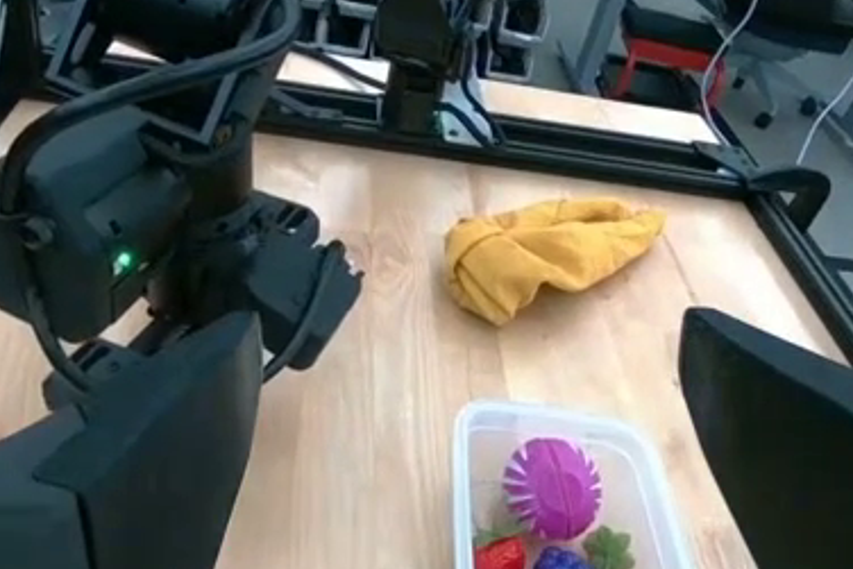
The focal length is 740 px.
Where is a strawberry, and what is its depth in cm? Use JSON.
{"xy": [497, 540], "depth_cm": 39.6}
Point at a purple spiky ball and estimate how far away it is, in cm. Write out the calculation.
Location: (554, 481)
Edges: (517, 451), (591, 524)
Size in the image = √((591 − 517)² + (524 − 451)²) = 104 px
Actual size ≈ 5.4 cm
Depth = focal length × actual size / size in the image = 740 × 5.4 / 104 = 38.4 cm
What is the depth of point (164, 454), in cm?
7.3
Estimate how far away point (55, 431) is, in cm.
6.8
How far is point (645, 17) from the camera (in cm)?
262.4
